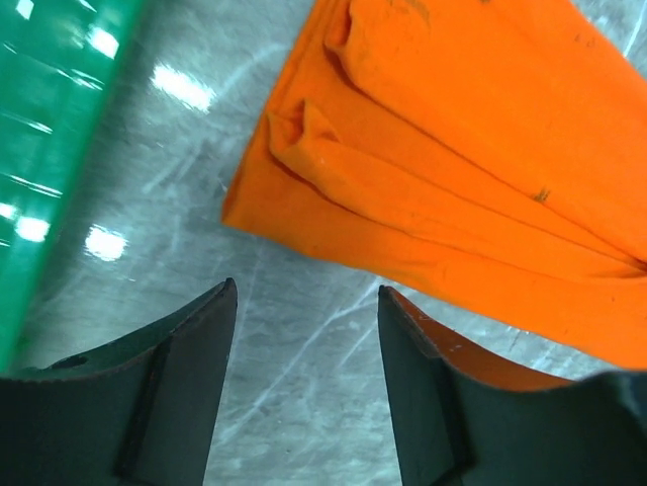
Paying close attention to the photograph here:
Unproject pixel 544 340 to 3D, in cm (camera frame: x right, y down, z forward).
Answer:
(18.5, 7.9, 32.7)

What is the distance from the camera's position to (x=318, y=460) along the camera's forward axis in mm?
279

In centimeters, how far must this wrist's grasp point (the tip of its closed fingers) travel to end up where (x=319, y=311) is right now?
10.2

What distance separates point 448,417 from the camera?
0.221 ft

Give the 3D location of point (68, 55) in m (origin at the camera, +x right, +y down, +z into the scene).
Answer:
(-0.111, -0.083, 0.172)

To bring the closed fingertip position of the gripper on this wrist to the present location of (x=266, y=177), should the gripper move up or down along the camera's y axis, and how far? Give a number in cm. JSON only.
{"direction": "up", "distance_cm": 5.3}

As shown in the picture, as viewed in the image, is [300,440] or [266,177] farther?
[300,440]

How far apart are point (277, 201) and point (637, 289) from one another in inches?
13.12

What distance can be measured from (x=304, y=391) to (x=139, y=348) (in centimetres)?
19.2

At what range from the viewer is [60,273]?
0.637 ft

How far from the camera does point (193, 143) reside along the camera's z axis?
0.20m

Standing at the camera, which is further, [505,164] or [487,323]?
[487,323]

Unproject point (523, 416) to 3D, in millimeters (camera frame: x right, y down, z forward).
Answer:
(24, 21, 48)

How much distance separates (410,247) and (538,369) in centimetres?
18.4

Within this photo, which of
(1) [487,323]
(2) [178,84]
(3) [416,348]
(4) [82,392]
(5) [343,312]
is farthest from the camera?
(1) [487,323]

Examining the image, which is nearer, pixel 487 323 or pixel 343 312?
pixel 343 312

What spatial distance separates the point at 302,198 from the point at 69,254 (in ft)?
0.40

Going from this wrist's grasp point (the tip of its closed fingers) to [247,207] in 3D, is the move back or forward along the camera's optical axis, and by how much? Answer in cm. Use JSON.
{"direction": "forward", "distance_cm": 5.7}

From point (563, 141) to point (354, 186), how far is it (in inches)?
6.62

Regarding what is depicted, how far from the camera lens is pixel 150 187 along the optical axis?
19.8 centimetres

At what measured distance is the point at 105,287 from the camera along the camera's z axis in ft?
0.67

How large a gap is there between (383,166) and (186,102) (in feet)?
0.37

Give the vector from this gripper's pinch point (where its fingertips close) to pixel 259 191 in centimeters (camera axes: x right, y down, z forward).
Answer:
(-2.7, -4.6, 5.8)

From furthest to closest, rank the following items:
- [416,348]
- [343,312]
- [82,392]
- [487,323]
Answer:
[487,323] → [343,312] → [416,348] → [82,392]

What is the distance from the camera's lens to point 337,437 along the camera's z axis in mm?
279

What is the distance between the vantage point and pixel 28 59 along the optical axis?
6.60 inches

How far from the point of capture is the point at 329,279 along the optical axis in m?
0.24
